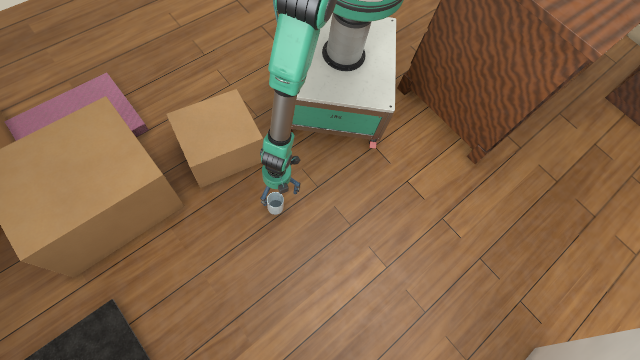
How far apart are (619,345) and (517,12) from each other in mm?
1098

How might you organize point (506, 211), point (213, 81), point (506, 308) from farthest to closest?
point (213, 81), point (506, 211), point (506, 308)

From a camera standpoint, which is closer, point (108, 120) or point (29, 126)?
point (108, 120)

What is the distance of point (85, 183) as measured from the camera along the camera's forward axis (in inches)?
50.80

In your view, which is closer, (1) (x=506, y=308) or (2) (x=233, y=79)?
(1) (x=506, y=308)

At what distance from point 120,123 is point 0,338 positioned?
2.987 feet

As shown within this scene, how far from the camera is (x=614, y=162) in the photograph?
198.1cm

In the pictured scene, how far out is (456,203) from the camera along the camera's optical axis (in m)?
1.787

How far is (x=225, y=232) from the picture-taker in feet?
5.298

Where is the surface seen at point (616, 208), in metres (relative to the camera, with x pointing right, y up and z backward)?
(1.498, -0.144, -1.868)

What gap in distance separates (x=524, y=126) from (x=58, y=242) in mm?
2190

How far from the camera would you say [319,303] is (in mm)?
1538

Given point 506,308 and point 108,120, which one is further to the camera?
point 506,308

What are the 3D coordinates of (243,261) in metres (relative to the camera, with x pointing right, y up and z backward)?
(-0.325, -0.347, -1.574)

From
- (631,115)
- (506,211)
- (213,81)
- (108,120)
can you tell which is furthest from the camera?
(631,115)

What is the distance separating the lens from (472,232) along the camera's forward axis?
1.735 metres

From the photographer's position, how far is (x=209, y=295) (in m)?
1.506

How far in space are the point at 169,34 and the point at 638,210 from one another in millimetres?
2616

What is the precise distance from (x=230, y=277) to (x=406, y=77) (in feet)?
4.269

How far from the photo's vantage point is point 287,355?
1.448m

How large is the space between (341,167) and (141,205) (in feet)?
2.922

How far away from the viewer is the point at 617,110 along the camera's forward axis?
2.129 meters

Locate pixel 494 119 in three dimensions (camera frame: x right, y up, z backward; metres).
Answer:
(0.771, 0.267, -1.635)
